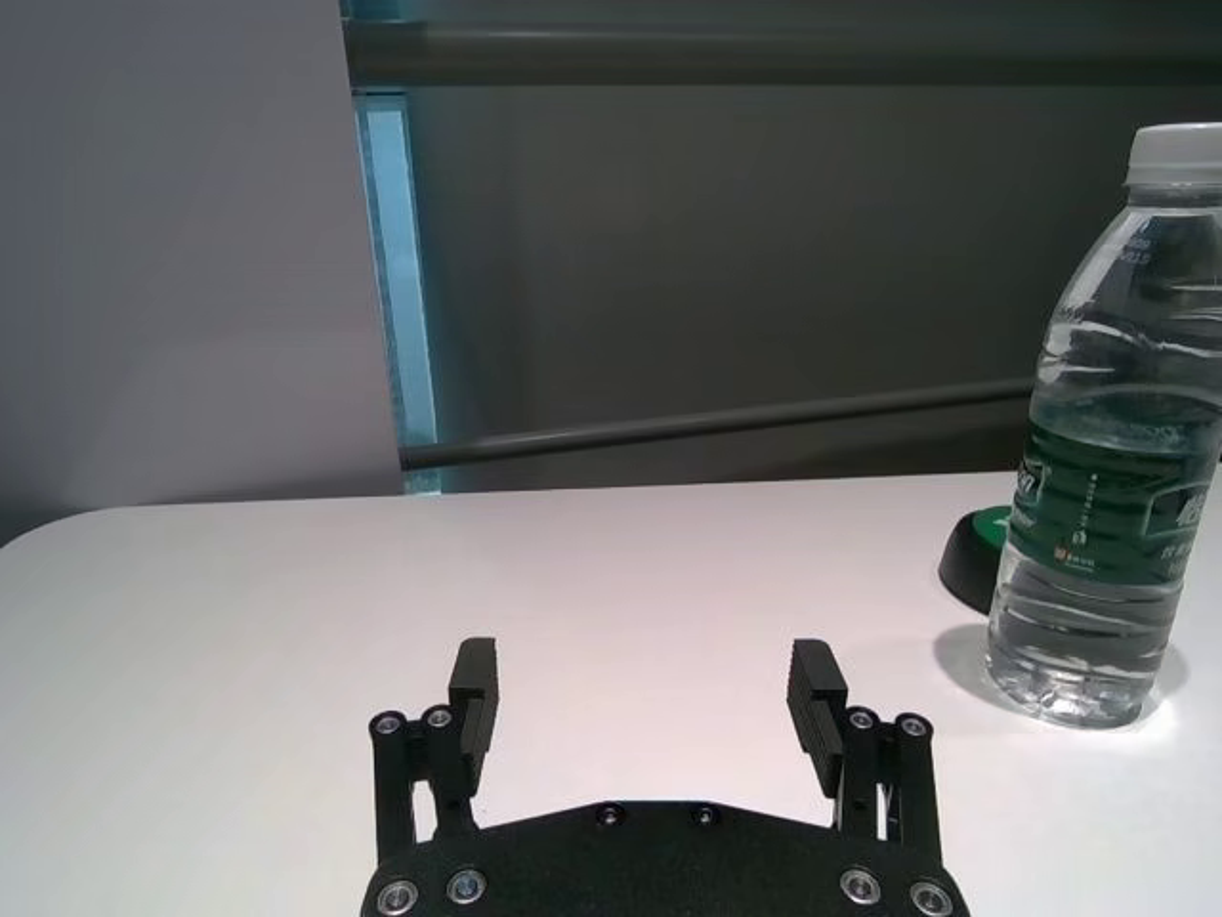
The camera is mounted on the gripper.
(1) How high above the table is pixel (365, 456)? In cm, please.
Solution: 2.0 cm.
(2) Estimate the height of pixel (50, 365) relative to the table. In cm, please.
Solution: 10.3 cm.
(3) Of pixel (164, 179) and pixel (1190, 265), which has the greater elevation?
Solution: Pixel (164, 179).
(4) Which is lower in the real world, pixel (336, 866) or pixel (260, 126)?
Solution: Pixel (336, 866).
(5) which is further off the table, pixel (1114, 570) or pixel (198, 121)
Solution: Pixel (198, 121).
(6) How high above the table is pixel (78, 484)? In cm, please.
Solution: 1.9 cm.
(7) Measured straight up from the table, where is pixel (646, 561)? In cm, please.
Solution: 0.0 cm.
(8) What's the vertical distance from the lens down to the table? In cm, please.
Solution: 21.5 cm.
